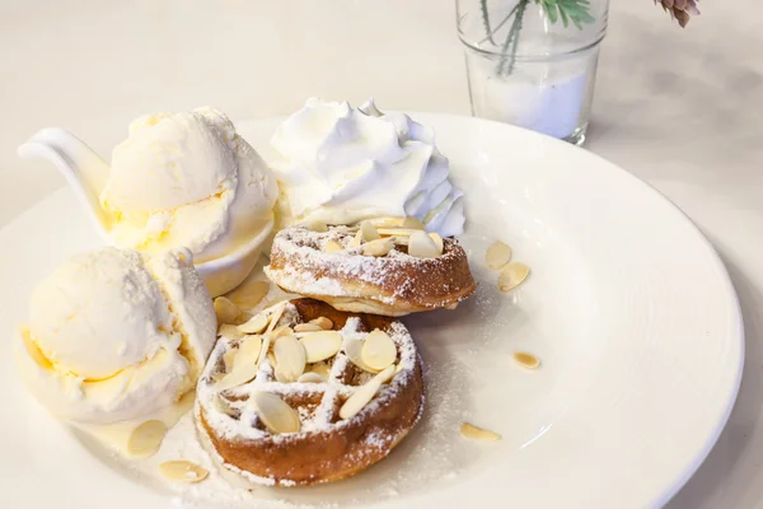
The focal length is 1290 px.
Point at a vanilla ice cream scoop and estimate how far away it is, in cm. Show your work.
Location: (116, 336)
Edge pixels: (24, 379), (205, 290)
Span in the image = sqrt((205 - 24)^2 + (379 - 290)^2) = 202 px
True span ≈ 7.2 cm
Distance from the camera = focal length * true span / span in the image = 1290 * 7.2 / 202 = 46.0 cm
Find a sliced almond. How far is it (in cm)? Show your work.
Location: (365, 393)
Edge pixels: (340, 416), (393, 365)
Span in the image = sqrt((393 - 340)^2 + (416 - 365)^2) = 74 px
True span ≈ 2.5 cm
Distance from the camera = focal length * true span / span in the image = 1290 * 2.5 / 74 = 43.6 cm
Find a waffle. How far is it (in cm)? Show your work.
Location: (309, 401)
Edge pixels: (200, 432), (421, 373)
Span in the image = sqrt((421 - 200)^2 + (432 - 373)^2) = 229 px
True span ≈ 7.8 cm
Distance from the camera = focal length * true span / span in the image = 1290 * 7.8 / 229 = 43.9 cm
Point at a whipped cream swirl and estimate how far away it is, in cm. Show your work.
Location: (363, 169)
Edge pixels: (271, 141), (462, 195)
Span in the image = sqrt((462 - 271)^2 + (195 - 141)^2) = 198 px
True span ≈ 8.4 cm
Distance from the camera = focal length * true span / span in the image = 1290 * 8.4 / 198 = 54.7 cm
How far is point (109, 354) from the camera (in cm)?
46.1
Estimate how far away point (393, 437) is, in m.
0.440
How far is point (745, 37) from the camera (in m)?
0.737
